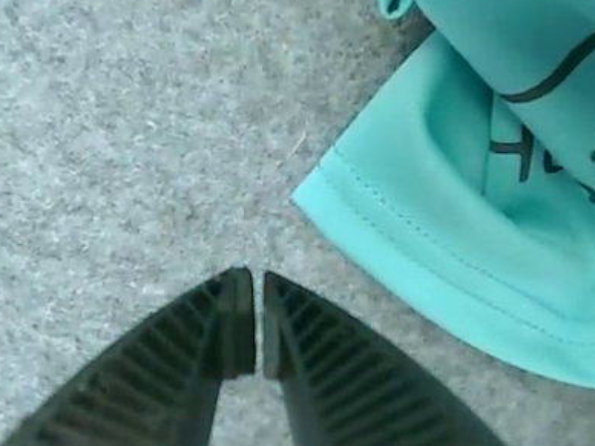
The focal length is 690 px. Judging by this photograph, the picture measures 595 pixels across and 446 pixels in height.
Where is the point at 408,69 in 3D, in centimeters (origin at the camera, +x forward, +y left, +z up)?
(14.7, -2.4, 3.3)

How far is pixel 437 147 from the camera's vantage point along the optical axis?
0.484 feet

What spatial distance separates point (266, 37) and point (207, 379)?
8.5cm

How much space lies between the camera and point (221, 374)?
0.119m

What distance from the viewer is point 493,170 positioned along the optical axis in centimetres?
15.3

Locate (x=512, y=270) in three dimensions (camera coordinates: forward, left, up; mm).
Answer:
(160, -49, -11)

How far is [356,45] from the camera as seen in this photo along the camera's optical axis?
161mm

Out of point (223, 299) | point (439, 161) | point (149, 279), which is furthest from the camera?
point (149, 279)

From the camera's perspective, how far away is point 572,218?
15.7 centimetres

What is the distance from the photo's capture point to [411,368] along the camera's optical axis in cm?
10.4

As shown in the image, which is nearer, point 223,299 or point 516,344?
point 223,299

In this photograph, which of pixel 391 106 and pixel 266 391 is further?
pixel 266 391

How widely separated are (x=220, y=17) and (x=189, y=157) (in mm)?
35

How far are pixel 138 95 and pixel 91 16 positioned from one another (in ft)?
0.070

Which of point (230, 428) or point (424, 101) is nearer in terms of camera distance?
point (424, 101)

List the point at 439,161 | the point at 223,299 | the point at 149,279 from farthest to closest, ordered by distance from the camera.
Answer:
1. the point at 149,279
2. the point at 439,161
3. the point at 223,299

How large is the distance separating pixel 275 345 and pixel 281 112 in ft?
0.220

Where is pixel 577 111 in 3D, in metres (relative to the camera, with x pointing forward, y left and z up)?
(0.140, -0.057, 0.023)

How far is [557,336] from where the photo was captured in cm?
16.2

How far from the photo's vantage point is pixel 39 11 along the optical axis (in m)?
0.159

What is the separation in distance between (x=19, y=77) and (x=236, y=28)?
0.054 m

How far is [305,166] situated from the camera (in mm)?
173

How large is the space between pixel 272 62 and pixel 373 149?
0.034 m
